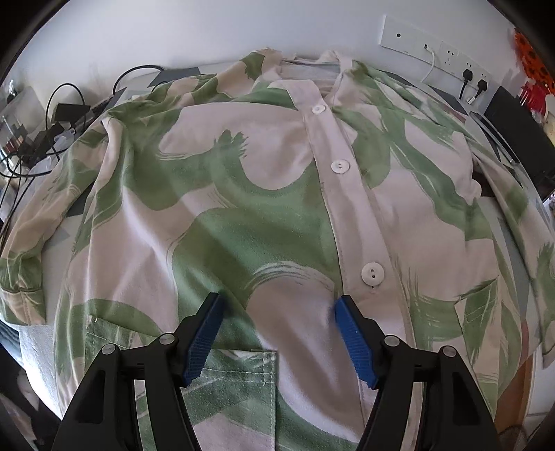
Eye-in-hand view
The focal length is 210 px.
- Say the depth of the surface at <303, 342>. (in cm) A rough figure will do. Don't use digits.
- ten centimetres
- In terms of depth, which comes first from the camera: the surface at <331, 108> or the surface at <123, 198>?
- the surface at <123, 198>
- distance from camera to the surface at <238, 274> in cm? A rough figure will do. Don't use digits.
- twelve centimetres
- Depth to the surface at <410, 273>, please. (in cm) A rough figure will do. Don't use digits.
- twelve centimetres
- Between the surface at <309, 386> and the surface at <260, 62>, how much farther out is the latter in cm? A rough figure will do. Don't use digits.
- fifteen centimetres
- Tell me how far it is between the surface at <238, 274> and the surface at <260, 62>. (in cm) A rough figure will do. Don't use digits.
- thirty-two centimetres
